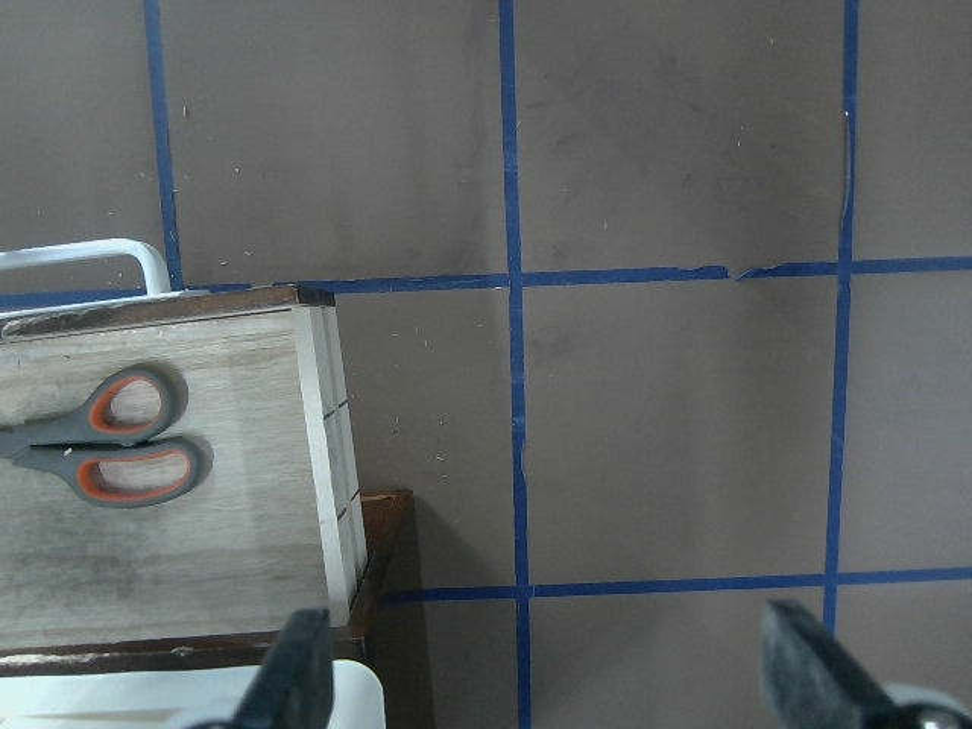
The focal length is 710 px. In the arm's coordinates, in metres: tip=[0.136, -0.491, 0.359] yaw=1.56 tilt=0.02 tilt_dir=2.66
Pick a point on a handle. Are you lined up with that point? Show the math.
Handle: pixel (149, 474)
Where the gripper would land: (504, 404)
Error right in the picture ≈ -0.205 m
Error up in the picture ≈ -0.018 m
Picture right, in the arm's axes = (cos(yaw), sin(yaw)) = (cos(1.56), sin(1.56)) = (0.011, 1.000)
Picture up, in the arm's axes = (-sin(yaw), cos(yaw)) = (-1.000, 0.011)
Move = error right * picture right + error up * picture up = -0.205 * (0.011, 1.000) + (-0.018) * (-1.000, 0.011) = (0.016, -0.205) m
New position = tip + move = (0.136, -0.491) + (0.016, -0.205) = (0.152, -0.696) m
Distance to move = sqrt(0.016^2 + (-0.205)^2) = 0.206 m
Lined up (within 0.02 m)? 0.206 >= 0.02, so no
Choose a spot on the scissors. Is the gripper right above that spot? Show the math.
Scissors: pixel (93, 447)
Where the gripper would land: (504, 404)
Error right in the picture ≈ -0.234 m
Error up in the picture ≈ -0.002 m
Picture right, in the arm's axes = (cos(yaw), sin(yaw)) = (cos(1.56), sin(1.56)) = (0.011, 1.000)
Picture up, in the arm's axes = (-sin(yaw), cos(yaw)) = (-1.000, 0.011)
Move = error right * picture right + error up * picture up = -0.234 * (0.011, 1.000) + (-0.002) * (-1.000, 0.011) = (-0.001, -0.234) m
New position = tip + move = (0.136, -0.491) + (-0.001, -0.234) = (0.135, -0.725) m
Distance to move = sqrt((-0.001)^2 + (-0.234)^2) = 0.234 m
Lined up (within 0.02 m)? 0.234 >= 0.02, so no
